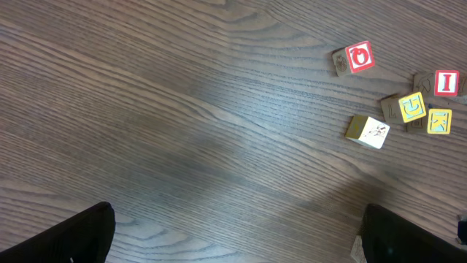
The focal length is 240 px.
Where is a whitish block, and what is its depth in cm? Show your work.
Pixel: (367, 131)
Opposite edges: (362, 144), (373, 118)
Size in pixels = sqrt((373 - 362)^2 + (144 - 118)^2) = 28 px
True size ≈ 3.2 cm
Distance from the camera = focal length * true size / size in pixels = 240 * 3.2 / 28 = 27.4 cm
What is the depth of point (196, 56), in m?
0.277
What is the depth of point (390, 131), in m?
0.308
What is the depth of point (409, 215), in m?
0.320
